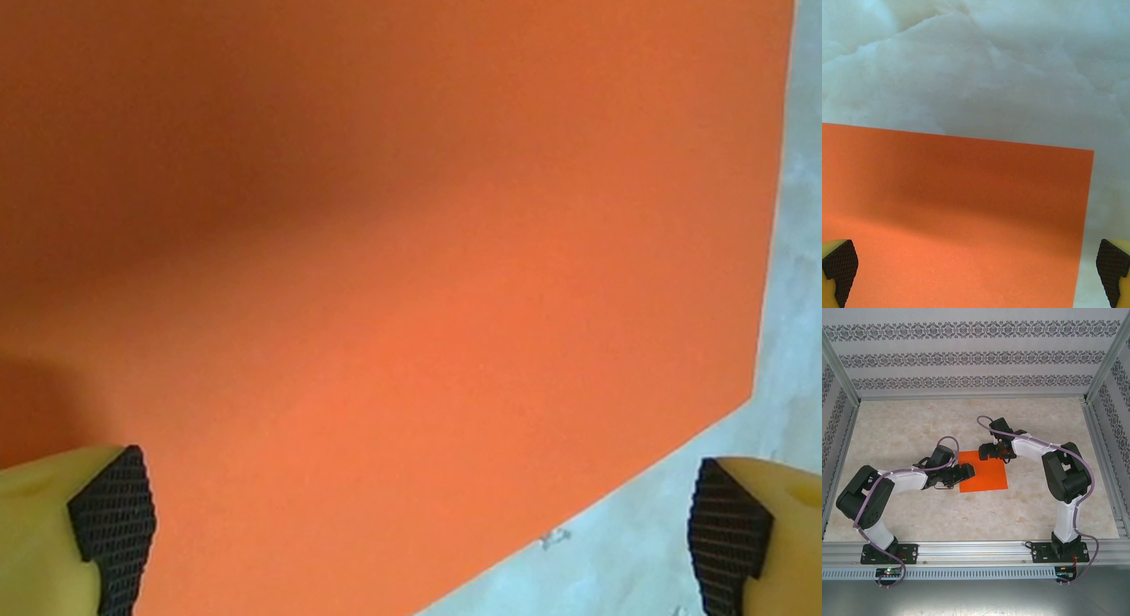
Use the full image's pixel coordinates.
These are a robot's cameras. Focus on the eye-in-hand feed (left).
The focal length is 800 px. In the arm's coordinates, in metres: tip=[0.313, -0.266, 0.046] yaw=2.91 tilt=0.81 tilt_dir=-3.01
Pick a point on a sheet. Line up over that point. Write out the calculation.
Sheet: at (369, 155)
Where the gripper would land: (272, 405)
Offset right in the image ≈ 0.018 m
Offset up in the image ≈ 0.035 m
Image right, in the arm's axes = (cos(yaw), sin(yaw)) = (cos(2.91), sin(2.91)) = (-0.973, 0.230)
Image up, in the arm's axes = (-sin(yaw), cos(yaw)) = (-0.230, -0.973)
Move = offset right · image right + offset up · image up = 0.018 · (-0.973, 0.230) + 0.035 · (-0.230, -0.973) = (-0.026, -0.030) m
New position = tip + move = (0.313, -0.266) + (-0.026, -0.030) = (0.287, -0.296) m
Length of the move = √((-0.026)² + (-0.030)²) = 0.040 m
Lined up before the move (within 0.02 m)? 0.040 ≥ 0.02, so no
